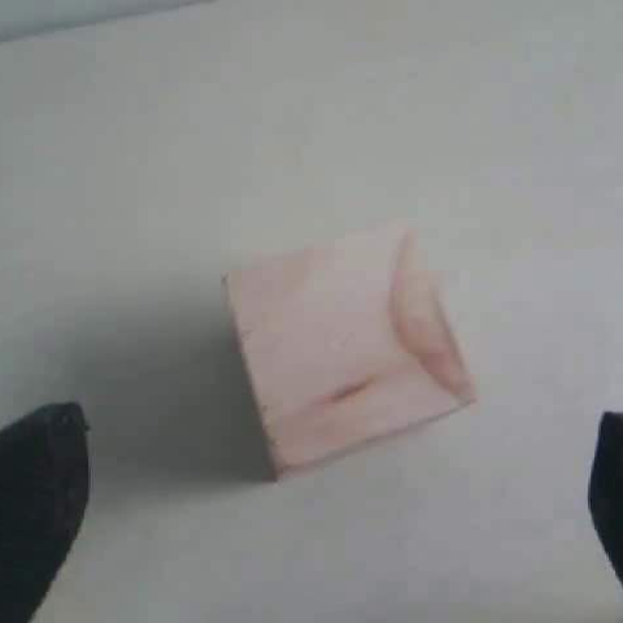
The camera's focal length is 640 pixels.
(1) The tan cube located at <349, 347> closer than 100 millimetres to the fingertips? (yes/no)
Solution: yes
